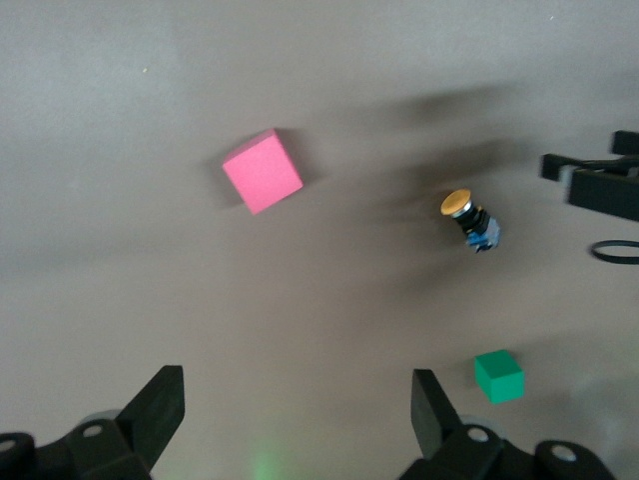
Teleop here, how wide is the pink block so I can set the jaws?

59mm

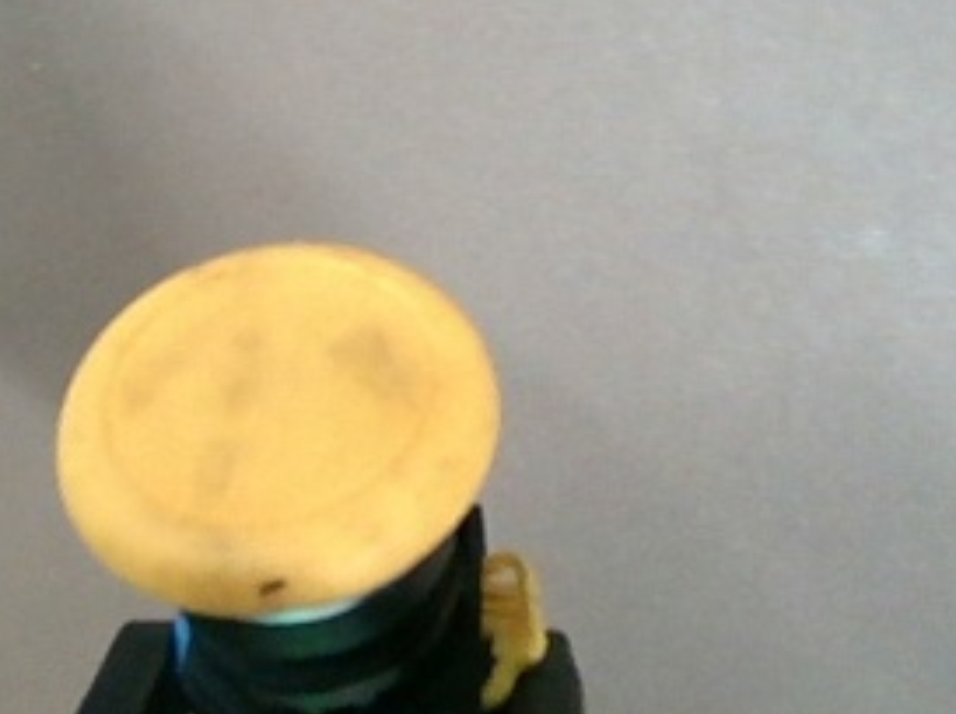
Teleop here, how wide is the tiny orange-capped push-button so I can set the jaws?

37mm

